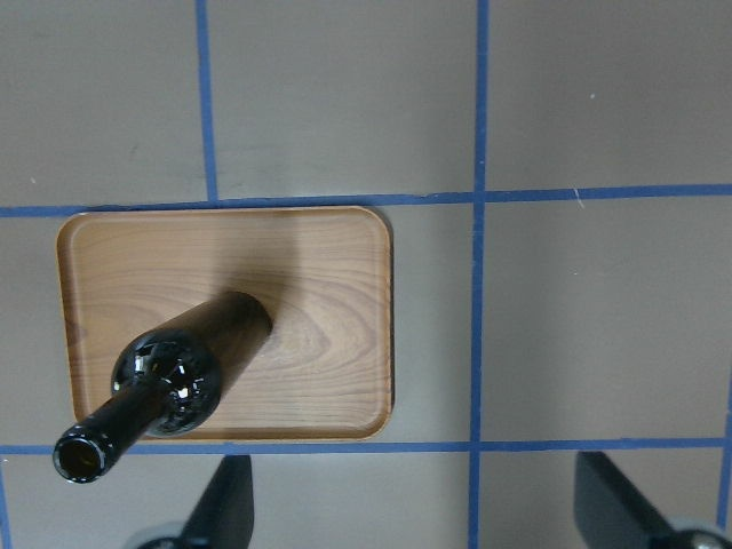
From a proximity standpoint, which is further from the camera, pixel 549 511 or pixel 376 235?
pixel 549 511

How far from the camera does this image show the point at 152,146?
1.591 ft

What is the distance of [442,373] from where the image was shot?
510 millimetres

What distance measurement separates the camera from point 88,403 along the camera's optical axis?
526 mm

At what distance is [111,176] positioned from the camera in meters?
0.491

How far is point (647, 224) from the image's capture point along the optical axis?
1.574 ft

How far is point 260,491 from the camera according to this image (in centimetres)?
53.7

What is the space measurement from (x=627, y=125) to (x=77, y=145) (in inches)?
19.53

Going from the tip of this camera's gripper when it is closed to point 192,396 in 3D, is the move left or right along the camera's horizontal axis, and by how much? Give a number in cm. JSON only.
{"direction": "left", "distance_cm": 12.4}

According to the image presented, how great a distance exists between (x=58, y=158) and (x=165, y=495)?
1.136ft

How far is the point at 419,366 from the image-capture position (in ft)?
1.673

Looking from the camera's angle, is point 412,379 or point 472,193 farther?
point 412,379

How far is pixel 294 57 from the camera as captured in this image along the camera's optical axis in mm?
468

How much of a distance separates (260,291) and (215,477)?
376mm

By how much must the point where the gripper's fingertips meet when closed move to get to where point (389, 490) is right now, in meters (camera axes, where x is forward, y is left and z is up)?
(0.372, -0.008, -0.157)

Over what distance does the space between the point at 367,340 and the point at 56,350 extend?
12.03 inches

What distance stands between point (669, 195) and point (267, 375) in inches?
16.06

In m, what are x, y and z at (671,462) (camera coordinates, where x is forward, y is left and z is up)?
(0.516, -0.295, -0.181)

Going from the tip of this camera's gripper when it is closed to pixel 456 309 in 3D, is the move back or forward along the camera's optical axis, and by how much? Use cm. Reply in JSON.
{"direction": "forward", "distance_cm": 33.9}

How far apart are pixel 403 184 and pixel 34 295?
0.369 m

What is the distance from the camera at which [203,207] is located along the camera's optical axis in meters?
0.492

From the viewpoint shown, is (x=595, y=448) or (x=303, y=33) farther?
(x=595, y=448)

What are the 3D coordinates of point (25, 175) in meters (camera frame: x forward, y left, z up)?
(0.493, 0.320, 0.094)

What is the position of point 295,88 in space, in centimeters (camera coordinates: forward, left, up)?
(47.2, 6.5, 16.7)

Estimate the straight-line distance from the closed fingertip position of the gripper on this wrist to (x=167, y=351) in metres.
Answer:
0.228
